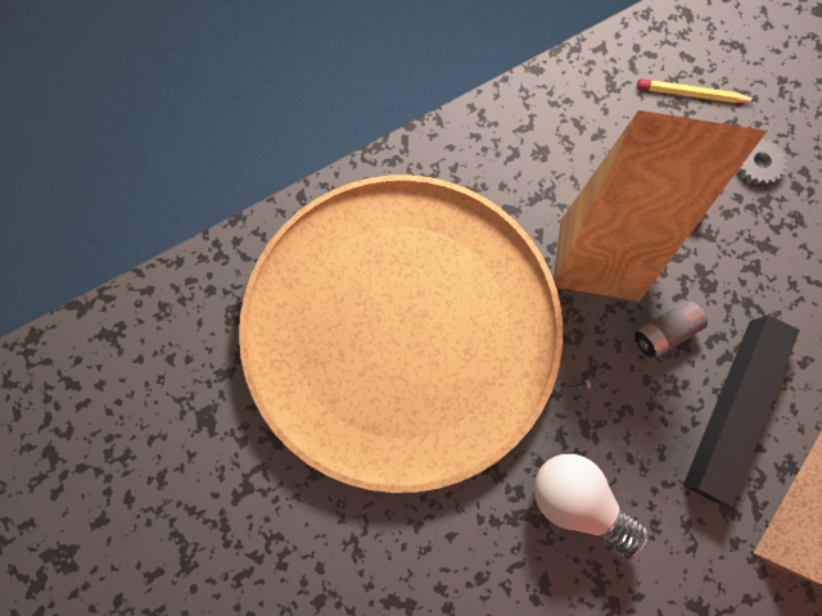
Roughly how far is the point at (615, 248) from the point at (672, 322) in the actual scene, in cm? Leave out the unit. 8
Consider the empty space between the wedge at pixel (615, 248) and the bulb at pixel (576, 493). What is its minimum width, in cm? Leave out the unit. 14
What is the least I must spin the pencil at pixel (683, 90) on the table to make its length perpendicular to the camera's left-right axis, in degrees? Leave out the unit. 81
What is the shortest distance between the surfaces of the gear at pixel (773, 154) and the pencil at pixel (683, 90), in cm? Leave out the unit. 4
